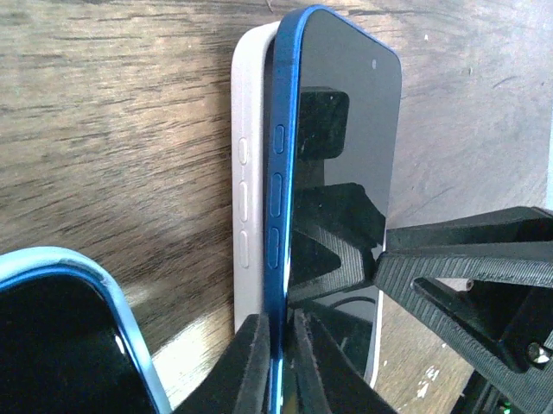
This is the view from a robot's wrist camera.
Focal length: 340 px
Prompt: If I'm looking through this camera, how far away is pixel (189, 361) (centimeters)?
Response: About 10.2 cm.

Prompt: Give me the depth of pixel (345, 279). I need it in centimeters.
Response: Pixel (345, 279) sits about 11.9 cm away.

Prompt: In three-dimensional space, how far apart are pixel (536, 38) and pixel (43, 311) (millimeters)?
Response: Looks like 444 mm.

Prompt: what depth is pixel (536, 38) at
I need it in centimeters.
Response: Pixel (536, 38) sits about 33.2 cm away.

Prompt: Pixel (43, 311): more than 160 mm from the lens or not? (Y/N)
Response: N

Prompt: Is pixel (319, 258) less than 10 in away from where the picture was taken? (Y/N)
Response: Y

